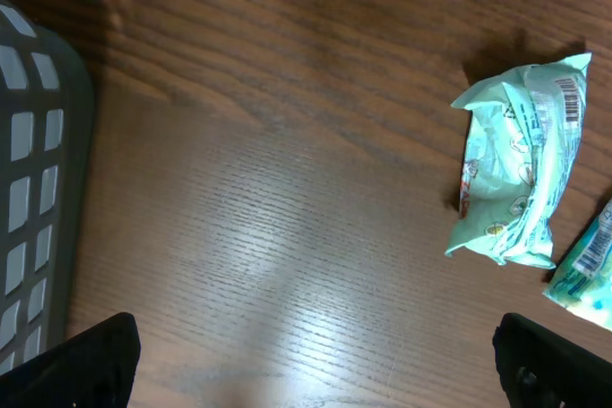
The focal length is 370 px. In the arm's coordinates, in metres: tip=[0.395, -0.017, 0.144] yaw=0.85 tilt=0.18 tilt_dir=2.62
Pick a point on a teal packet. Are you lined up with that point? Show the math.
Teal packet: pixel (527, 103)
Spot straight below the gripper: (322, 192)
Gap right in the picture ≈ 0.102 m
Gap up in the picture ≈ 0.058 m
Picture right, in the arm's axes = (cos(yaw), sin(yaw)) = (cos(0.85), sin(0.85)) = (0.660, 0.751)
Picture up, in the arm's axes = (-sin(yaw), cos(yaw)) = (-0.751, 0.660)
Move = gap right × picture right + gap up × picture up = 0.102 × (0.660, 0.751) + 0.058 × (-0.751, 0.660) = (0.024, 0.115) m
New position = tip + move = (0.395, -0.017) + (0.024, 0.115) = (0.419, 0.098) m
Length of the move = √(0.024² + 0.115²) = 0.117 m
Lined up (within 0.02 m)? 0.117 ≥ 0.02, so no
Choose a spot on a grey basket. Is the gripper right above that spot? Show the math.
Grey basket: pixel (20, 91)
Spot straight below the gripper: (322, 192)
Gap right in the picture ≈ -0.131 m
Gap up in the picture ≈ 0.062 m
Picture right, in the arm's axes = (cos(yaw), sin(yaw)) = (cos(0.85), sin(0.85)) = (0.660, 0.751)
Picture up, in the arm's axes = (-sin(yaw), cos(yaw)) = (-0.751, 0.660)
Move = gap right × picture right + gap up × picture up = -0.131 × (0.660, 0.751) + 0.062 × (-0.751, 0.660) = (-0.133, -0.057) m
New position = tip + move = (0.395, -0.017) + (-0.133, -0.057) = (0.262, -0.074) m
Length of the move = √((-0.133)² + (-0.057)²) = 0.145 m
Lined up (within 0.02 m)? 0.145 ≥ 0.02, so no
